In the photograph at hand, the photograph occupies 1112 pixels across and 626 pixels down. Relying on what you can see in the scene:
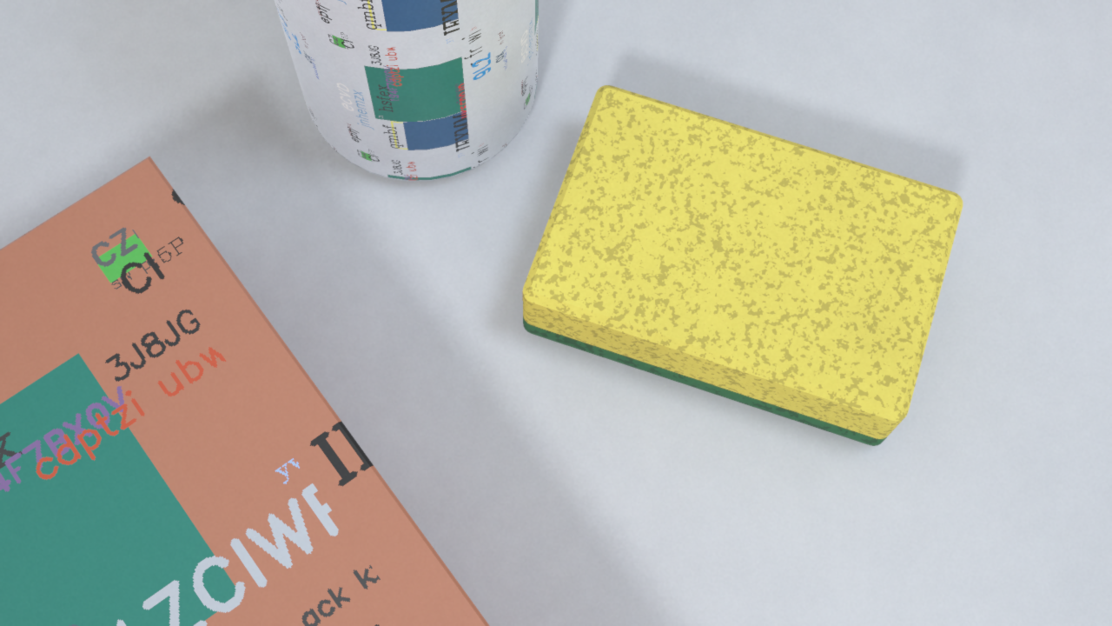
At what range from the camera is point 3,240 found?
38.9 cm

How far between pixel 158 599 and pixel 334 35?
0.428 feet

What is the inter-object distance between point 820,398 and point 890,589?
0.174 ft

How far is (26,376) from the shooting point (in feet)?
1.05

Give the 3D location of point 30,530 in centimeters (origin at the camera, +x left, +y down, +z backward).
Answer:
(11.3, 4.7, -30.7)

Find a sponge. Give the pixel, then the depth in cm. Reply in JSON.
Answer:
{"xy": [743, 265], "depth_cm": 36.2}

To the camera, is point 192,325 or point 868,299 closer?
point 192,325

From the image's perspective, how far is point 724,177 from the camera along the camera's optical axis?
1.213 ft

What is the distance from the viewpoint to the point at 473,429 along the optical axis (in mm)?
374

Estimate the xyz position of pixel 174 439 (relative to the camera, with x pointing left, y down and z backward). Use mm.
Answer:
(84, 28, -315)

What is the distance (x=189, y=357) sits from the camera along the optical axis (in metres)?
0.32

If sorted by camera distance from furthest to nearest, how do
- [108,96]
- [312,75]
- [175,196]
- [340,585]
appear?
[108,96], [312,75], [175,196], [340,585]

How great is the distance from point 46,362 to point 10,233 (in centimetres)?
8.5

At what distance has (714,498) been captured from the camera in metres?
0.37

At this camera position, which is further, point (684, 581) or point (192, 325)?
point (684, 581)

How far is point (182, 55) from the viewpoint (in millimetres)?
410

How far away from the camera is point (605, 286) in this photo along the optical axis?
1.178ft

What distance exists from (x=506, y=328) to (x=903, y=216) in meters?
0.11
